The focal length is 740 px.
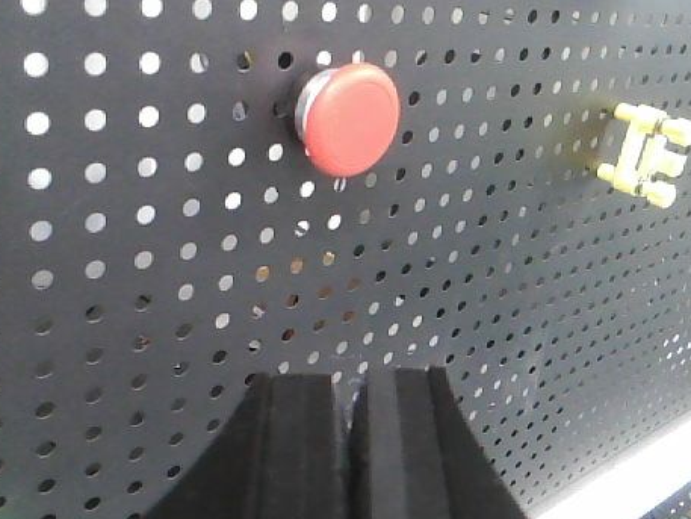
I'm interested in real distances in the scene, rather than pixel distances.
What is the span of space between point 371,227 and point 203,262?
8.0 cm

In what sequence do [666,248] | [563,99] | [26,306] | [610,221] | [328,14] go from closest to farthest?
[26,306], [328,14], [563,99], [610,221], [666,248]

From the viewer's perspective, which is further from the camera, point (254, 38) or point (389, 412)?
point (254, 38)

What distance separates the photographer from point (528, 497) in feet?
1.71

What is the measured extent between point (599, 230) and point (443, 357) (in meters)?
0.13

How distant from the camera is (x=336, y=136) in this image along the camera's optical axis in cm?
23.8

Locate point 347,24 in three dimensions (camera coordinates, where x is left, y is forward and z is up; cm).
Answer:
(-0.1, 25.9, 8.3)

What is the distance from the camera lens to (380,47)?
0.27m

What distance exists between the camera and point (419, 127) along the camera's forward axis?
304mm

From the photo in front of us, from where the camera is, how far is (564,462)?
21.15 inches

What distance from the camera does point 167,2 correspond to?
0.21 metres

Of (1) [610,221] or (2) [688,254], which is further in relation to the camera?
(2) [688,254]

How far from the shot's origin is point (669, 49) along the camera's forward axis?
1.335ft

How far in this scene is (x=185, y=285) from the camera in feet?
0.85

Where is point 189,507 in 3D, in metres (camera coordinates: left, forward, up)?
(0.016, 0.076, -0.025)

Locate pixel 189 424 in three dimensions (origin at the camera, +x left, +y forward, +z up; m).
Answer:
(0.059, 0.287, -0.063)

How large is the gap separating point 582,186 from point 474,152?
4.00 inches

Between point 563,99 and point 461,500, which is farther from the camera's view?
point 563,99

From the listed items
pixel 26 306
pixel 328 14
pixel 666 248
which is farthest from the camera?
pixel 666 248

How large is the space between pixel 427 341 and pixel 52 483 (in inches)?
7.16

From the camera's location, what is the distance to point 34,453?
0.817 ft

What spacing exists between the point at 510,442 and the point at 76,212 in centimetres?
33.5

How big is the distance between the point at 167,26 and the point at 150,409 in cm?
13.6
